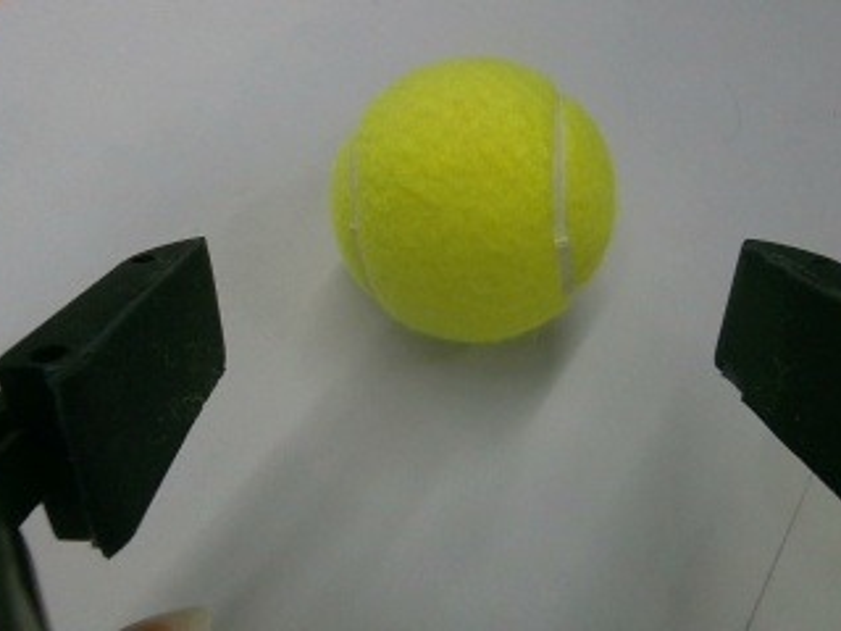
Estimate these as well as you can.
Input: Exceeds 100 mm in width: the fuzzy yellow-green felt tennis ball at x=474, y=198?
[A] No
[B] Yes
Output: [A]
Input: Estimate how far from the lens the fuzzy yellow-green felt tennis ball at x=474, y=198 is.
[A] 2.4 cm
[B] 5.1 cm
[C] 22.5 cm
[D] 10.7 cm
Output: [D]
